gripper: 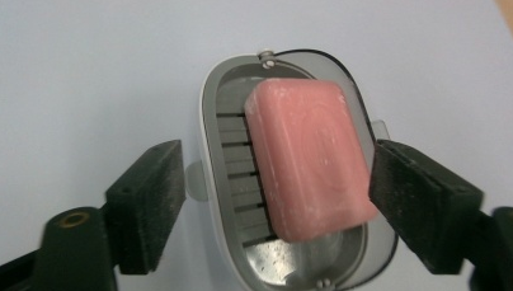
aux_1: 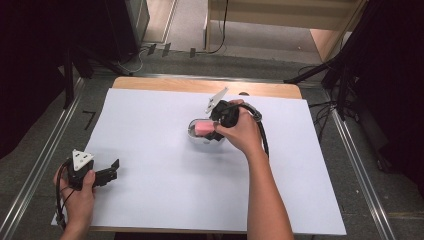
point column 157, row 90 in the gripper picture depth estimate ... 195 millimetres
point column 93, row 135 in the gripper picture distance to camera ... 186 millimetres
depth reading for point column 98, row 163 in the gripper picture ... 181 millimetres
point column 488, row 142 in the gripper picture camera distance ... 191 millimetres
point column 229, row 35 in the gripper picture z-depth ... 209 millimetres
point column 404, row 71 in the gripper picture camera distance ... 204 millimetres
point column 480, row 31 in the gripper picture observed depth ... 215 millimetres
